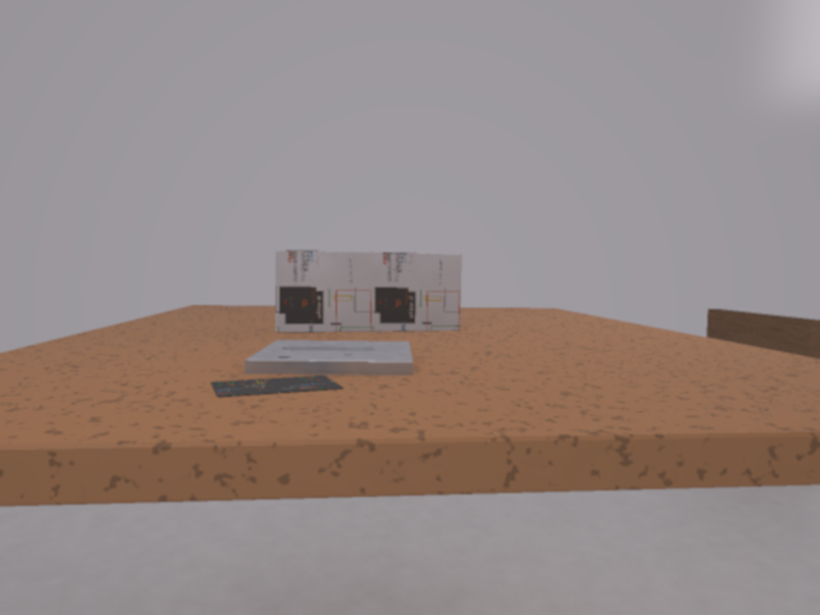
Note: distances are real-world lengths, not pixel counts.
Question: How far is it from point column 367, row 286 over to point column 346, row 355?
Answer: approx. 30 cm

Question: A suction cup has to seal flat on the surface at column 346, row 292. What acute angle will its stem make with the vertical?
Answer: approx. 90°

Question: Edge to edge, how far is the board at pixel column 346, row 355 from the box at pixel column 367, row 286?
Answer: approx. 17 cm

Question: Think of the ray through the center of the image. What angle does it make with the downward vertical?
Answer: approx. 86°

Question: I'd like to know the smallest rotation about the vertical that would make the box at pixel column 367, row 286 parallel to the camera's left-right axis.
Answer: approx. 14°

